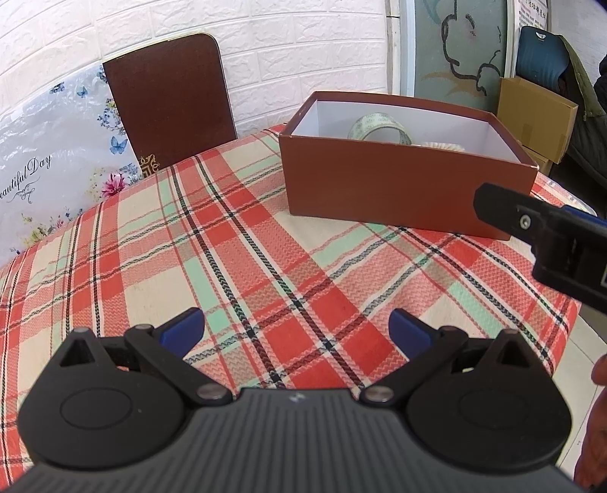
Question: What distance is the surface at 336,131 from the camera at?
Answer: 0.420m

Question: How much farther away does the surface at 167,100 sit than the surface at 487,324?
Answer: 0.227m

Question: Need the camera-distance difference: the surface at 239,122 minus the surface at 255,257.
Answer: 0.251m

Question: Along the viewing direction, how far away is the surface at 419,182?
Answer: 0.257m

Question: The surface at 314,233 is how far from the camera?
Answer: 0.317m

